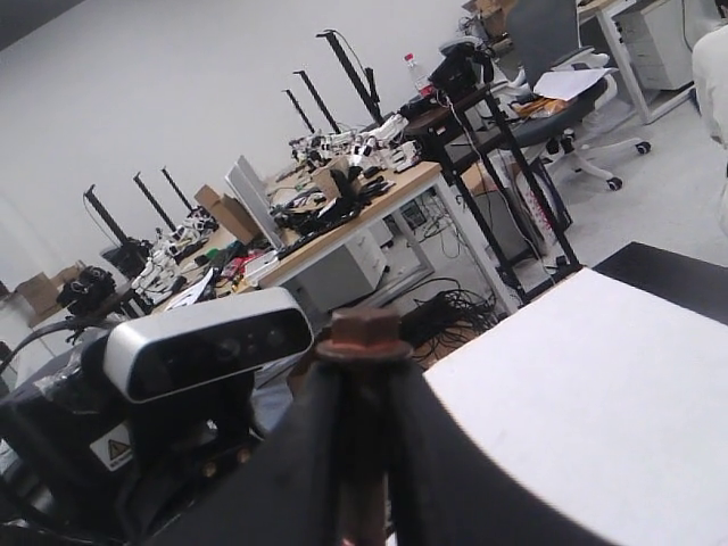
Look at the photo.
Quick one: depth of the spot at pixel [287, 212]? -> approx. 2.37m
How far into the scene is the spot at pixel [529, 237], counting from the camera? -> approx. 2.49m
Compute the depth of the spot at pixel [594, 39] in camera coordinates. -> approx. 3.32m
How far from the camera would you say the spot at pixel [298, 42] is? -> approx. 4.72m
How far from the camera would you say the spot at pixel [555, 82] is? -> approx. 2.90m
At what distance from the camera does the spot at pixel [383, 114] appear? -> approx. 2.14m
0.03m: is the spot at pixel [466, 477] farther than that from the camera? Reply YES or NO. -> YES
